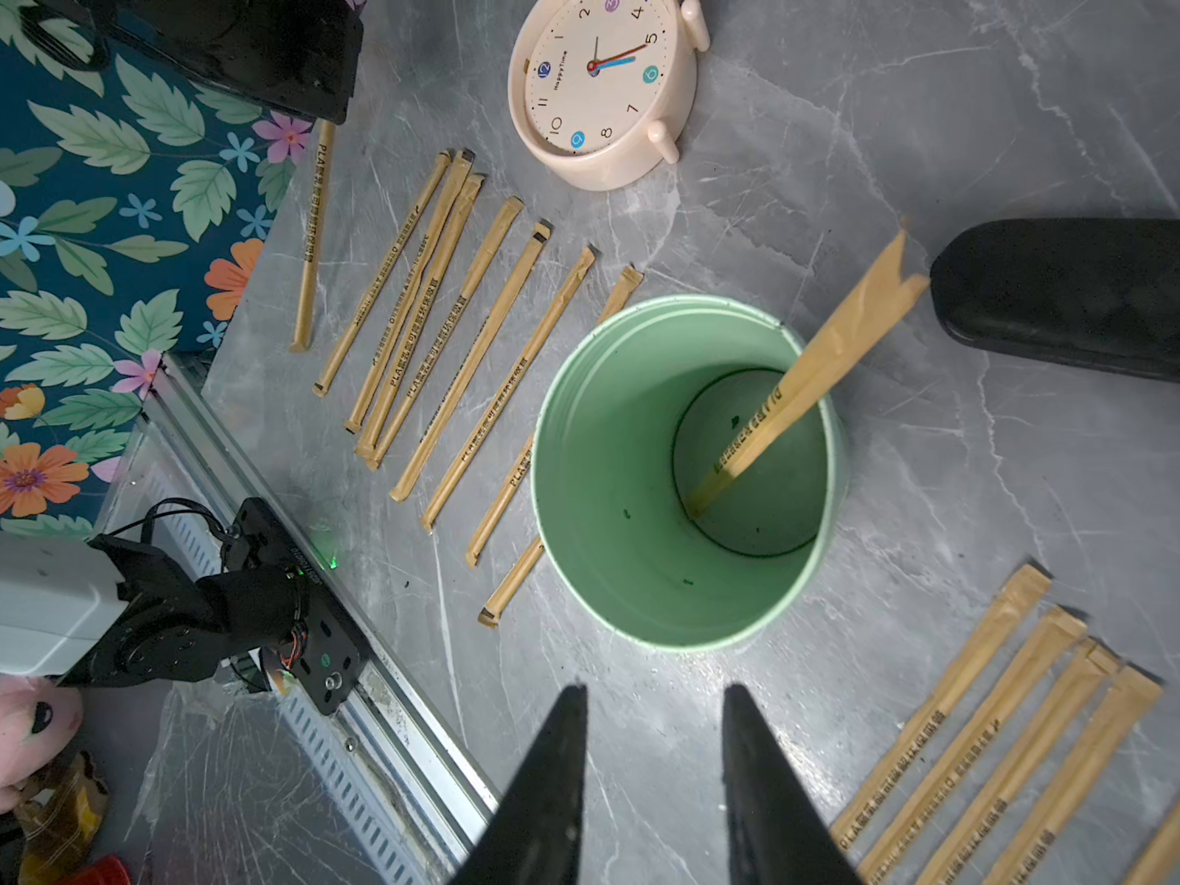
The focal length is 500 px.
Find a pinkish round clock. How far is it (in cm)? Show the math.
Position in the image: (599, 82)
Edge pixels: (509, 95), (693, 95)
Size in pixels = 693 − 509 = 184 px
Real size ≈ 12.7 cm
Distance = focal length × real size ÷ size in pixels = 500 × 12.7 ÷ 184 = 34.5 cm
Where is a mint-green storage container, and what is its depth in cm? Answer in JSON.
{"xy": [599, 499], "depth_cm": 21.6}
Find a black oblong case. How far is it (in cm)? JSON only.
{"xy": [1133, 307], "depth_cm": 20.6}
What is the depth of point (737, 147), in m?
0.313
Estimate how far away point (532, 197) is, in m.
0.372
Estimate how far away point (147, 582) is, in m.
0.337
